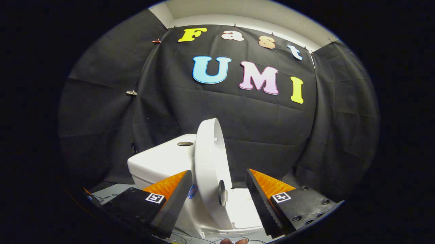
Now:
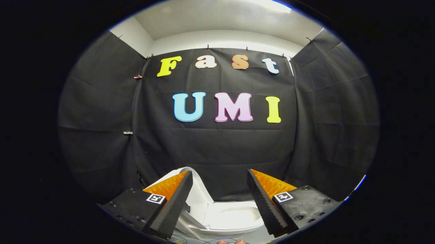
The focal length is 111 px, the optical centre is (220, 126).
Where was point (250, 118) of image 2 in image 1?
[275, 91]
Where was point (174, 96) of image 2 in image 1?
[195, 58]
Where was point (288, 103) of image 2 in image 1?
[310, 88]
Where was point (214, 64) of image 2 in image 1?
[241, 38]
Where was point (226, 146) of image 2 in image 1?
[247, 117]
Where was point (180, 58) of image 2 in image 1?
[205, 29]
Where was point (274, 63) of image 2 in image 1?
[297, 51]
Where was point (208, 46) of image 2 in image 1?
[235, 24]
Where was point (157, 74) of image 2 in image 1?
[179, 40]
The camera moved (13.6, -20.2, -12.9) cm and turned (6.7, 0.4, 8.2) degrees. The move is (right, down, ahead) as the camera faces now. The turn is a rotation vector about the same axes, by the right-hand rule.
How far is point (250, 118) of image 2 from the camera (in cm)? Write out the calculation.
Match in image 1: (275, 91)
Lens distortion: too large to triangulate
Estimated depth: about 95.8 cm
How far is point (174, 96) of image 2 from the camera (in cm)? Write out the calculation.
Match in image 1: (195, 58)
Lens distortion: too large to triangulate
Estimated depth: about 95.0 cm
